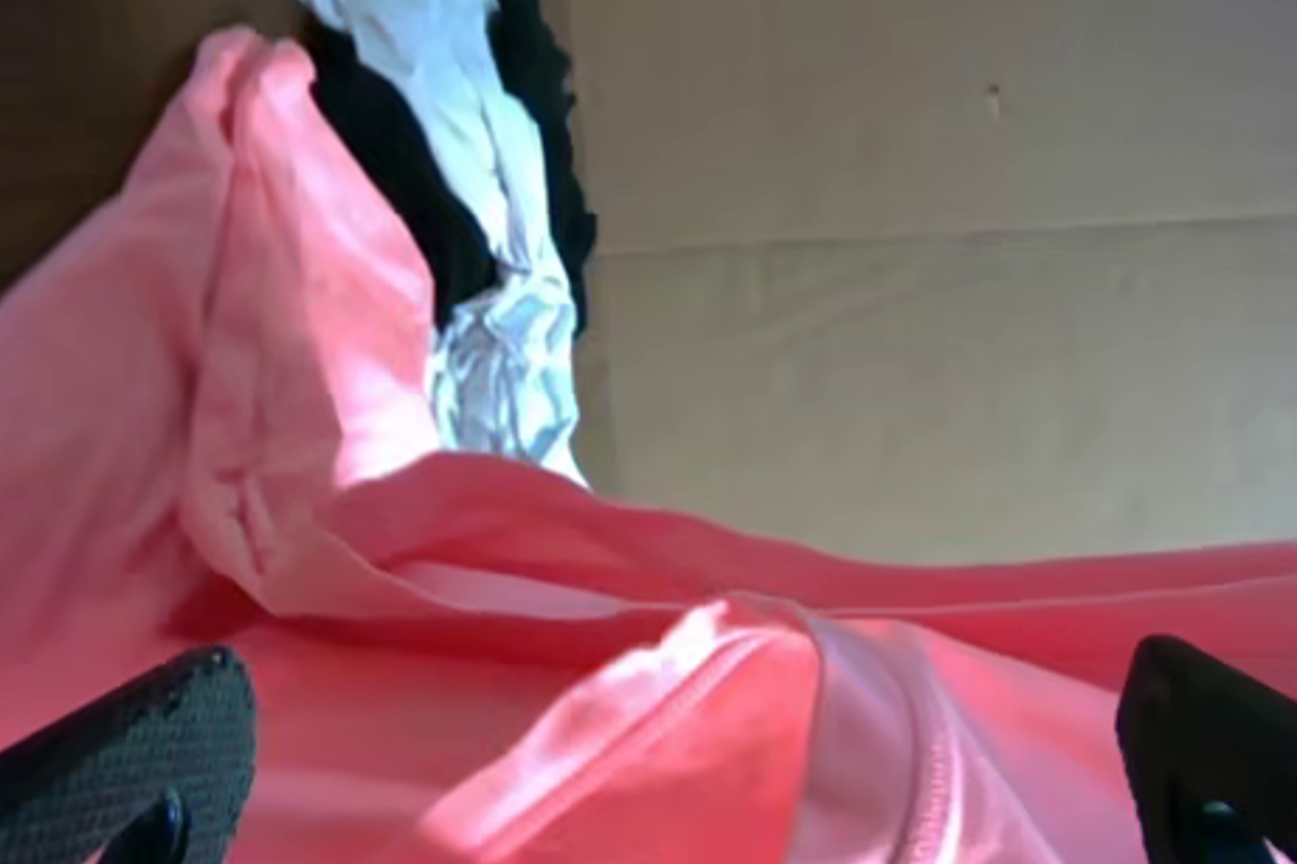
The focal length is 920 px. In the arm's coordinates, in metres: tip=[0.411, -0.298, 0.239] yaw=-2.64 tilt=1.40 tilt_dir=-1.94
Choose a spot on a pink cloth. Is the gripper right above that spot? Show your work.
Pink cloth: at (246, 513)
Going straight down, the gripper lands: left of the image
Error right in the image ≈ 0.205 m
Error up in the image ≈ 0.033 m
Image right, in the arm's axes = (cos(yaw), sin(yaw)) = (cos(-2.64), sin(-2.64)) = (-0.877, -0.481)
Image up, in the arm's axes = (-sin(yaw), cos(yaw)) = (0.481, -0.877)
Move = error right * image right + error up * image up = 0.205 * (-0.877, -0.481) + 0.033 * (0.481, -0.877) = (-0.164, -0.128) m
Goal = tip + move = (0.411, -0.298) + (-0.164, -0.128) = (0.247, -0.426) m
Length of the move = sqrt((-0.164)^2 + (-0.128)^2) = 0.208 m
Lined up (within 0.02 m)? 0.208 >= 0.02, so no
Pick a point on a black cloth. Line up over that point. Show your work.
Black cloth: at (364, 108)
Going straight down, the gripper lands: left of the image
Error right in the image ≈ 0.268 m
Error up in the image ≈ 0.234 m
Image right, in the arm's axes = (cos(yaw), sin(yaw)) = (cos(-2.64), sin(-2.64)) = (-0.877, -0.481)
Image up, in the arm's axes = (-sin(yaw), cos(yaw)) = (0.481, -0.877)
Move = error right * image right + error up * image up = 0.268 * (-0.877, -0.481) + 0.234 * (0.481, -0.877) = (-0.122, -0.334) m
Goal = tip + move = (0.411, -0.298) + (-0.122, -0.334) = (0.289, -0.632) m
Length of the move = sqrt((-0.122)^2 + (-0.334)^2) = 0.356 m
Lined up before moving (within 0.02 m)? 0.356 >= 0.02, so no
